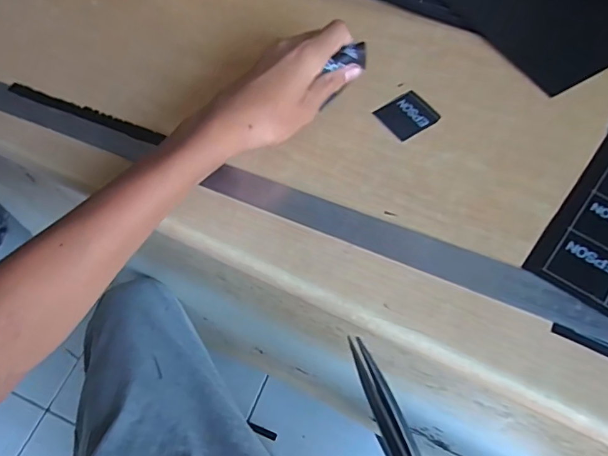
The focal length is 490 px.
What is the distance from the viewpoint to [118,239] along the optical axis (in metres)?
0.307

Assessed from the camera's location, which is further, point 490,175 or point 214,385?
point 214,385

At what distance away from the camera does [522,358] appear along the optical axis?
0.992 ft

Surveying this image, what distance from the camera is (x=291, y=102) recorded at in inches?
13.83

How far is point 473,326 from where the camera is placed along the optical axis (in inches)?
12.41

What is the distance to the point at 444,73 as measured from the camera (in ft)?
1.402

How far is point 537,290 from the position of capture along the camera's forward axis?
32.8 centimetres

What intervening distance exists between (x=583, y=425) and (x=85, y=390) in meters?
0.481

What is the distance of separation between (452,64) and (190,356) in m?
0.417

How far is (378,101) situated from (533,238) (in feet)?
0.529

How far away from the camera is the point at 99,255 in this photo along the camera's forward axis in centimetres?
30.2

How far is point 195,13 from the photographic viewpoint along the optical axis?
478 millimetres

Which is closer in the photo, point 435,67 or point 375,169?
point 375,169

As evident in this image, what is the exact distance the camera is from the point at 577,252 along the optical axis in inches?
13.41

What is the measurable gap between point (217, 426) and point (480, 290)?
321mm

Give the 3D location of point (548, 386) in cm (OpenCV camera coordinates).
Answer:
(14.5, 9.4, 29.6)

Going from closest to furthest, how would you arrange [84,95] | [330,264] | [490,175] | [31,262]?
[31,262]
[330,264]
[490,175]
[84,95]

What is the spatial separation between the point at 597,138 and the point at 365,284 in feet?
0.727

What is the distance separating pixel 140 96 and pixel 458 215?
0.292 m

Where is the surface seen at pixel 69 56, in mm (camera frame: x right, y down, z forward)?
(-222, -162, 447)

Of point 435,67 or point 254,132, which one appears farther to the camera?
point 435,67

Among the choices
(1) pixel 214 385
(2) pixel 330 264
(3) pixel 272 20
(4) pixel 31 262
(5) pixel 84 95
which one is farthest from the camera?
(1) pixel 214 385

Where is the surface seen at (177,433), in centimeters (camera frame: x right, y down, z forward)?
(-13.0, 21.2, 49.4)
